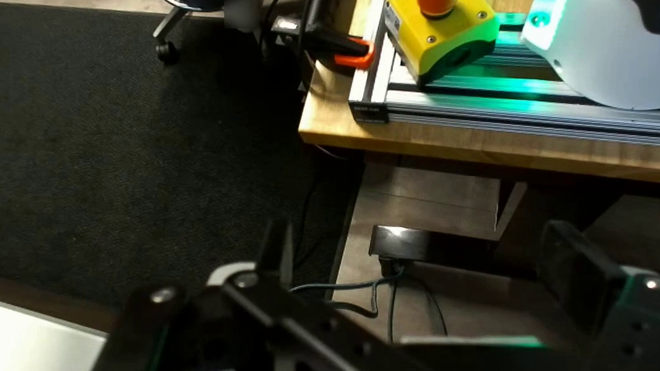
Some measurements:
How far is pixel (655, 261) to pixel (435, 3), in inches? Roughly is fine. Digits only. 39
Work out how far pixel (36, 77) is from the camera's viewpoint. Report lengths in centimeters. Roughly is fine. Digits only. 174
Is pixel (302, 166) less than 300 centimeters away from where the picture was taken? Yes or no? yes
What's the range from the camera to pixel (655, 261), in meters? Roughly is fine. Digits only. 1.06
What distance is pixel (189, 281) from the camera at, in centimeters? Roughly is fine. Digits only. 131
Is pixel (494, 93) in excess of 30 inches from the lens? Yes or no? no
